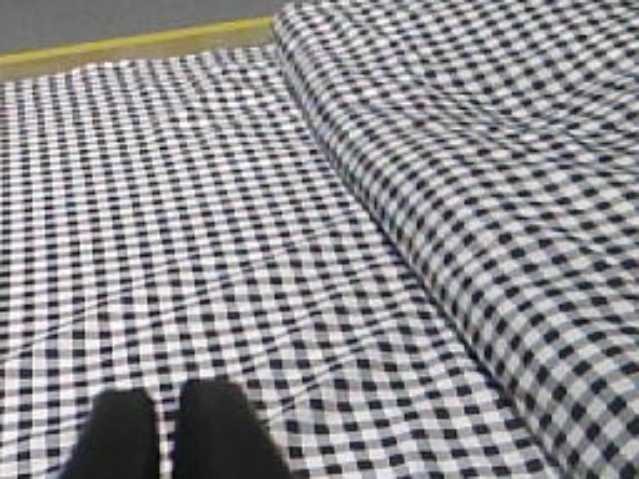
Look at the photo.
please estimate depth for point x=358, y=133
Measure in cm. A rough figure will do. Looks like 116 centimeters.
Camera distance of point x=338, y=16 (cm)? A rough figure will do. It's about 140 centimeters away.
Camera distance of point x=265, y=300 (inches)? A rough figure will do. I'd say 39 inches.
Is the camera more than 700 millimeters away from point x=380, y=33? yes
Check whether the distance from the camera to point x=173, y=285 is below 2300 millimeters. yes
